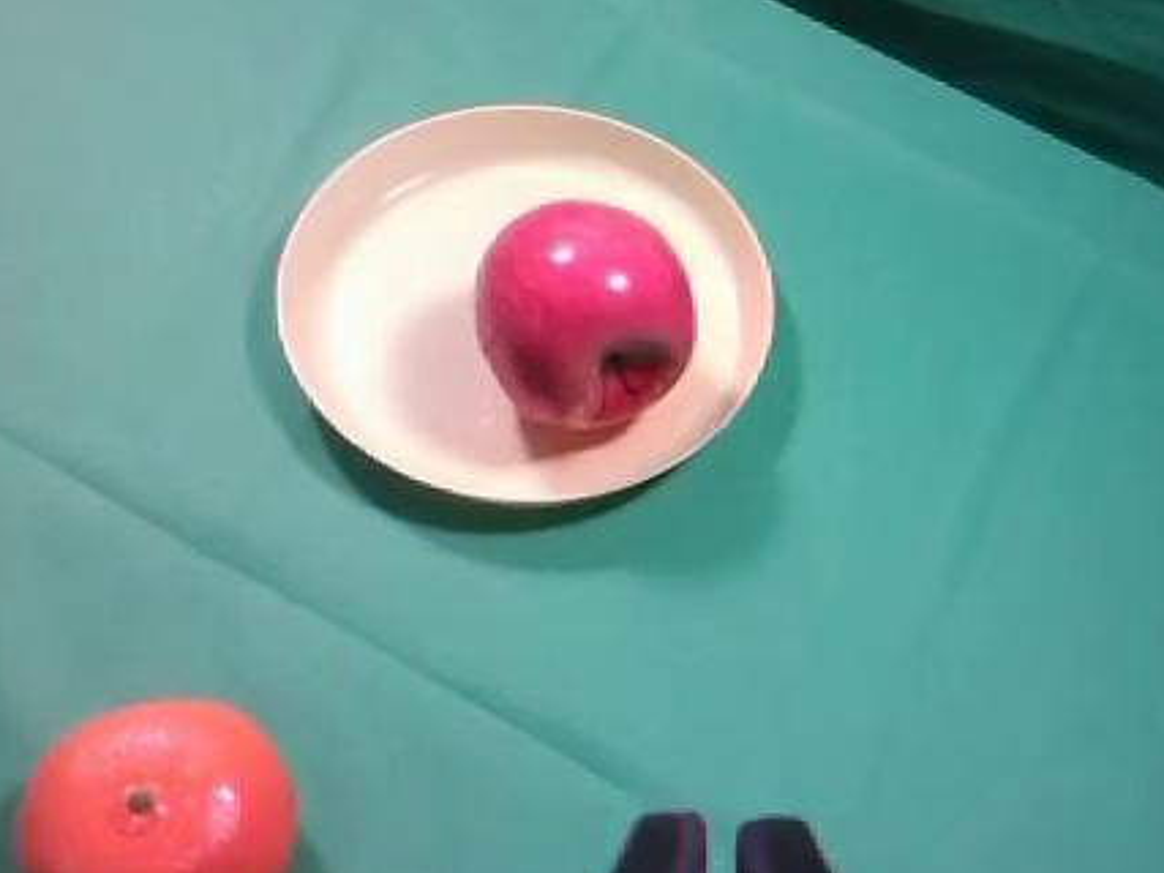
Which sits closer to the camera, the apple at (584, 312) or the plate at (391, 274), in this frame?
the apple
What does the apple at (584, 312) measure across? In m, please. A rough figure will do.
0.07 meters
